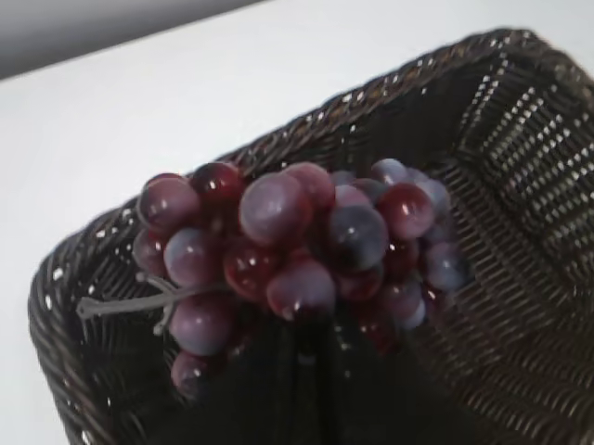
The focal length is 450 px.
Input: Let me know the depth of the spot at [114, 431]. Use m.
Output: About 0.192 meters.
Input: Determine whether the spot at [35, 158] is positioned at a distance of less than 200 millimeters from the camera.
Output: No.
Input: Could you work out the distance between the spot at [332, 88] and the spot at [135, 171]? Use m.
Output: About 0.156 meters.
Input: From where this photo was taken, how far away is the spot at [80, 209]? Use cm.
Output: About 30.1 centimeters.
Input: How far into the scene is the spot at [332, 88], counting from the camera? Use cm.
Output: About 34.8 centimeters.
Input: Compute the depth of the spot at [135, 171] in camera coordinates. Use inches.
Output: About 12.3 inches.
